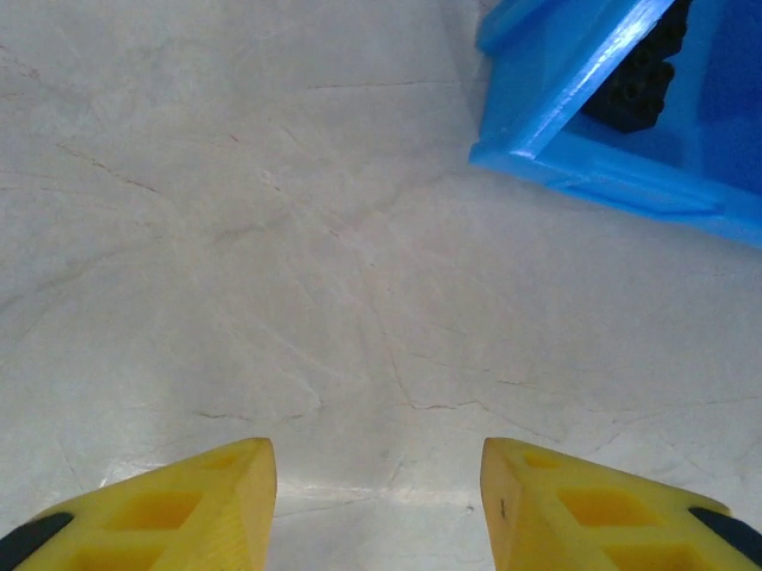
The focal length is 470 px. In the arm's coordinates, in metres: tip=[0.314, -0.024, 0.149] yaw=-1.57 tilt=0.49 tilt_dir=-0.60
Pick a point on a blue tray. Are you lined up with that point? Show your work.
Blue tray: pixel (699, 143)
Where the gripper would land: (295, 347)
Error right in the image ≈ 0.221 m
Error up in the image ≈ 0.103 m
Image right, in the arm's axes = (cos(yaw), sin(yaw)) = (cos(-1.57), sin(-1.57)) = (0.001, -1.000)
Image up, in the arm's axes = (-sin(yaw), cos(yaw)) = (1.000, 0.001)
Move = error right × image right + error up × image up = 0.221 × (0.001, -1.000) + 0.103 × (1.000, 0.001) = (0.103, -0.221) m
Goal = tip + move = (0.314, -0.024) + (0.103, -0.221) = (0.417, -0.245) m
Distance to move = √(0.103² + (-0.221)²) = 0.244 m
Lined up (within 0.02 m)? 0.244 ≥ 0.02, so no
